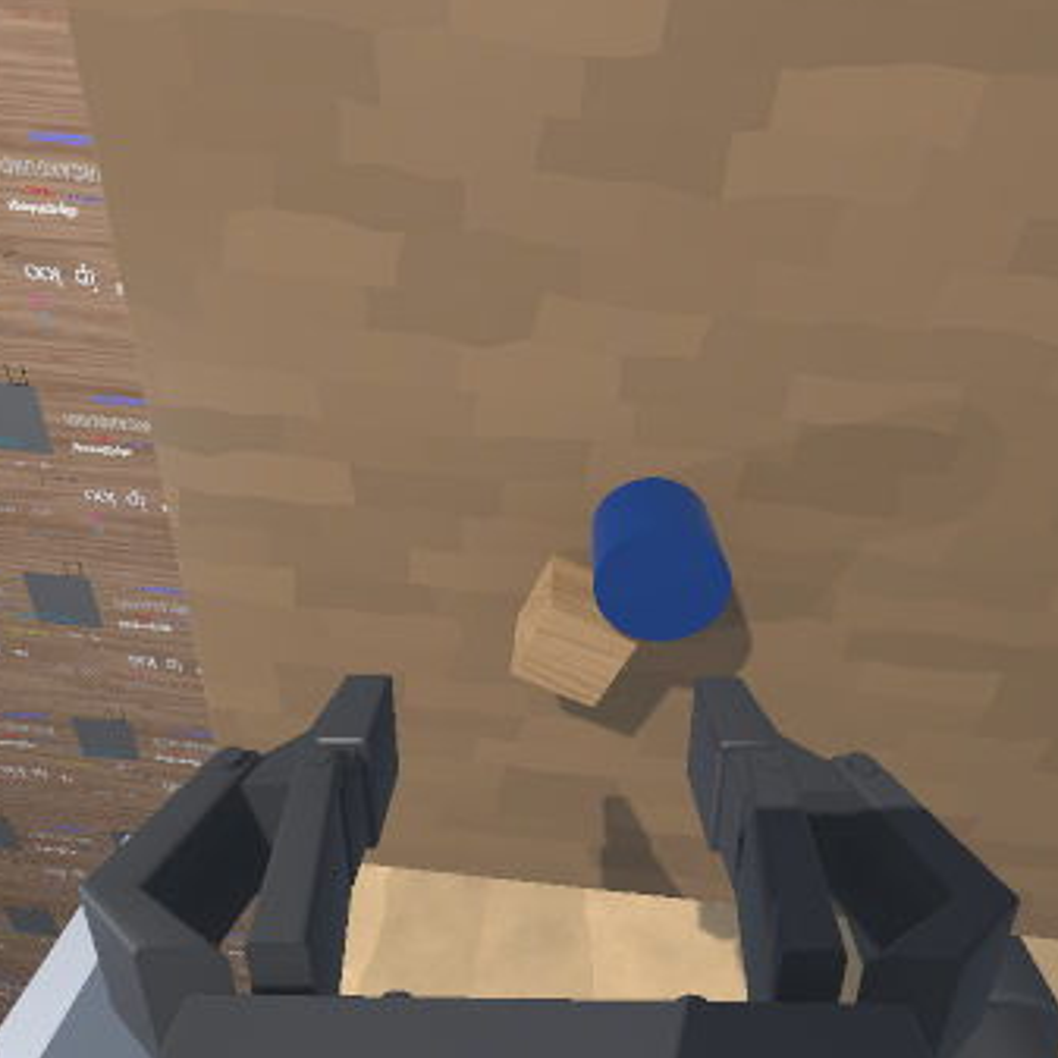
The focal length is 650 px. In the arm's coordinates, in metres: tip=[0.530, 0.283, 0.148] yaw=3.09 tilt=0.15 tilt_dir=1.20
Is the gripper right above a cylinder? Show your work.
Cylinder: at (657, 560)
Going straight down, the gripper lands at: (556, 488)
Gap right in the picture ≈ 0.032 m
Gap up in the picture ≈ -0.006 m
Picture right, in the arm's axes = (cos(yaw), sin(yaw)) = (cos(3.09), sin(3.09)) = (-0.999, 0.052)
Picture up, in the arm's axes = (-sin(yaw), cos(yaw)) = (-0.052, -0.999)
Move = gap right · picture right + gap up · picture up = 0.032 · (-0.999, 0.052) + (-0.006) · (-0.052, -0.999) = (-0.032, 0.008) m
Target = tip + move = (0.530, 0.283) + (-0.032, 0.008) = (0.498, 0.291) m
Length of the move = √((-0.032)² + 0.008²) = 0.033 m
Lined up (within 0.02 m)? 0.033 ≥ 0.02, so no
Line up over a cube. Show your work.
Cube: at (566, 635)
Going straight down, the gripper lands at: (556, 488)
Gap right in the picture ≈ 0.004 m
Gap up in the picture ≈ -0.040 m
Picture right, in the arm's axes = (cos(yaw), sin(yaw)) = (cos(3.09), sin(3.09)) = (-0.999, 0.052)
Picture up, in the arm's axes = (-sin(yaw), cos(yaw)) = (-0.052, -0.999)
Move = gap right · picture right + gap up · picture up = 0.004 · (-0.999, 0.052) + (-0.040) · (-0.052, -0.999) = (-0.002, 0.040) m
Target = tip + move = (0.530, 0.283) + (-0.002, 0.040) = (0.528, 0.323) m
Length of the move = √((-0.002)² + 0.040²) = 0.040 m
Lined up already (within 0.02 m)? 0.040 ≥ 0.02, so no
